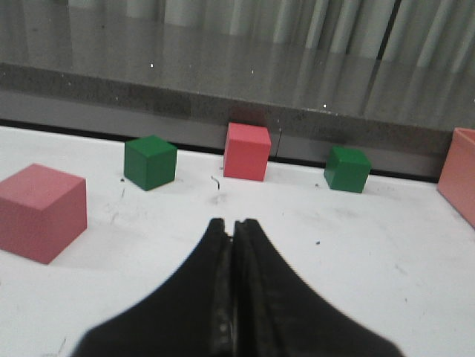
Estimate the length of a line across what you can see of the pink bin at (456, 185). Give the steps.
True size ≈ 12.1 cm
Edges: (456, 128), (456, 208)
Size in pixels = 208 - 128 = 80 px
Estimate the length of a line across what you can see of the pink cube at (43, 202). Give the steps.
True size ≈ 9.3 cm
Edges: (43, 166), (43, 262)
Size in pixels = 262 - 166 = 96 px
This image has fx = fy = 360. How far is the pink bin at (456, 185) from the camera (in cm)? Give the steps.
Distance = focal length · true size / size in pixels = 360 · 12.1 / 80 = 54.5 cm
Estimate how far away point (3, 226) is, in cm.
32.5
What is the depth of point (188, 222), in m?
0.419
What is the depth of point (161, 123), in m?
0.567
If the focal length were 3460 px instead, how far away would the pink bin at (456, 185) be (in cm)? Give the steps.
Distance = focal length · true size / size in pixels = 3460 · 12.1 / 80 = 523.3 cm
